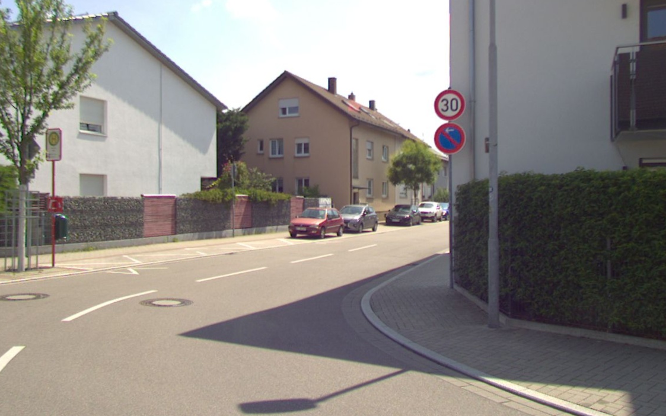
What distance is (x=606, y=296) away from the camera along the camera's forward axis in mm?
7026

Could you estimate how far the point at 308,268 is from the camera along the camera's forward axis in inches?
612

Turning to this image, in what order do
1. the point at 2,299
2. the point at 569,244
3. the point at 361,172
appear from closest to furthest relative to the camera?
the point at 569,244 < the point at 2,299 < the point at 361,172

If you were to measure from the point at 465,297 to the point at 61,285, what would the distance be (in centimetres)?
771

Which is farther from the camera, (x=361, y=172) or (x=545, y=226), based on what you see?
(x=361, y=172)

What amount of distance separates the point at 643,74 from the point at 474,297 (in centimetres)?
417

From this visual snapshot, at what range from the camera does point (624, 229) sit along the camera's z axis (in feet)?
22.8

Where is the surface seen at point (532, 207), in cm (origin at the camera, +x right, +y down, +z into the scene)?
(255, -2, 768)

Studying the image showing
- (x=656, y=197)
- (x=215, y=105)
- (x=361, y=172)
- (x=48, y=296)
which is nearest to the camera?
(x=656, y=197)

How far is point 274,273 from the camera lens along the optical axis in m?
14.4

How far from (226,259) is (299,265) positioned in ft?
9.59

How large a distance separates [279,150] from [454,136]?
3187cm

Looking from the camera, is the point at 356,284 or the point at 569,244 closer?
the point at 569,244

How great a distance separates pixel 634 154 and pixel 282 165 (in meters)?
32.8

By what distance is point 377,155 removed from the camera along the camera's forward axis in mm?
45594

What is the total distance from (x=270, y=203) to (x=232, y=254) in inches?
401

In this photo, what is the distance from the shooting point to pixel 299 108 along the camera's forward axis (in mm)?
41400

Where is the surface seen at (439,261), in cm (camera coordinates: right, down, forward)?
(315, 155, 1779)

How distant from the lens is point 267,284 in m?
12.3

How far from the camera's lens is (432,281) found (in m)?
12.8

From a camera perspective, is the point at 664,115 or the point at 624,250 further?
the point at 664,115

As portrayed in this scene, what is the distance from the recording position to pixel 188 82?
27563 millimetres

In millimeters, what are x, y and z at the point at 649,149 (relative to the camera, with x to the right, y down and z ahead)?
(5443, -985, 10388)
